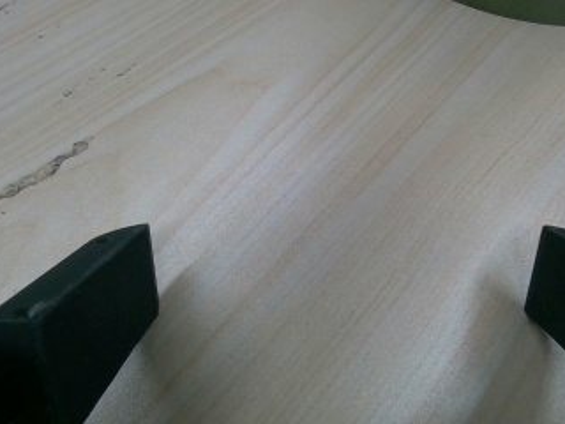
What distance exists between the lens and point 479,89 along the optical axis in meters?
0.129

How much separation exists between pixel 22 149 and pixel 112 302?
0.285ft

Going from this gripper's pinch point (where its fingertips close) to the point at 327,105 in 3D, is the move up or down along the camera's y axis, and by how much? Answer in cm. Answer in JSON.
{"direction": "up", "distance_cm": 4.4}

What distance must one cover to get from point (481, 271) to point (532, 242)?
0.018 m

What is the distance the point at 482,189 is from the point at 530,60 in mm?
62

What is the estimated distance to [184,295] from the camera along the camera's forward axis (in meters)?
0.103

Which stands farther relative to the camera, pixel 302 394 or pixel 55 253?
pixel 55 253

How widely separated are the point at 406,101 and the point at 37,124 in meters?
0.124

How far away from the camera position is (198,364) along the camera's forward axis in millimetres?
95

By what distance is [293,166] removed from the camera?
119 millimetres

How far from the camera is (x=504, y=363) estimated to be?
0.295 feet

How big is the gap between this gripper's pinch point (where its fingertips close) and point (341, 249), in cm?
0.7

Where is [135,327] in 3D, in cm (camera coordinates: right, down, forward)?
(-2.9, 2.3, 7.8)

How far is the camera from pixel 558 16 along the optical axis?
139mm

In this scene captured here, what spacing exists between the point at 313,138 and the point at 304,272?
4.5 cm

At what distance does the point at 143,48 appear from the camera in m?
0.147

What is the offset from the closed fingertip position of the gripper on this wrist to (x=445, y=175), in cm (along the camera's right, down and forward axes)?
(3.3, -1.9, 0.2)

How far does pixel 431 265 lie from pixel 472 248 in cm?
1.3

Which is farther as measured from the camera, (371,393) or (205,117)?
(205,117)

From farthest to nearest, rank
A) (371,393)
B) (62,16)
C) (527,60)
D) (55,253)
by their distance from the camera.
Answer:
(62,16) > (527,60) > (55,253) > (371,393)

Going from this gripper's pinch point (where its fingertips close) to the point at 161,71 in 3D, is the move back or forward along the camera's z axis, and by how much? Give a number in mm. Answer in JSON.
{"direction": "forward", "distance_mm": 28}

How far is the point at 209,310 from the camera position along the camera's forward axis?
0.101 m

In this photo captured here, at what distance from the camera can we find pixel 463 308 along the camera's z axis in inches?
3.80

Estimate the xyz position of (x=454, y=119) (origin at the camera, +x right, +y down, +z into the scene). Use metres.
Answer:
(0.057, -0.031, 0.124)

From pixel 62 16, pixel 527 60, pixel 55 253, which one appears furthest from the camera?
pixel 62 16

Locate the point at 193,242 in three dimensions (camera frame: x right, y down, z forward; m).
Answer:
(-0.025, 0.009, 0.110)
